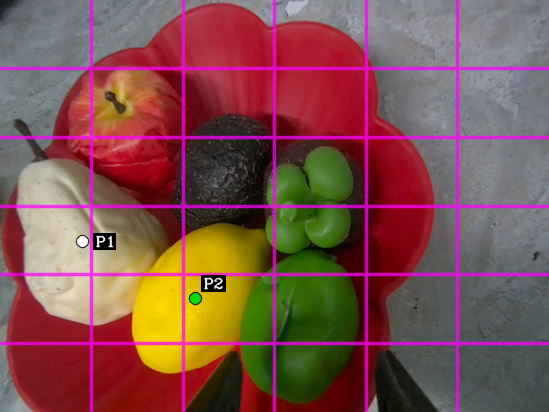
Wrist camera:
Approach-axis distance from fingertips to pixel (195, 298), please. 1.2 in
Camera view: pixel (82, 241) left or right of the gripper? left
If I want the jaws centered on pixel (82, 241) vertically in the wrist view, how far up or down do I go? up 0.8 in
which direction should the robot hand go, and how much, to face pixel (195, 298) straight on left 2.0 in, then up 0.1 in
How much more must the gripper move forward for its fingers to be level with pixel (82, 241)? 1.8 in
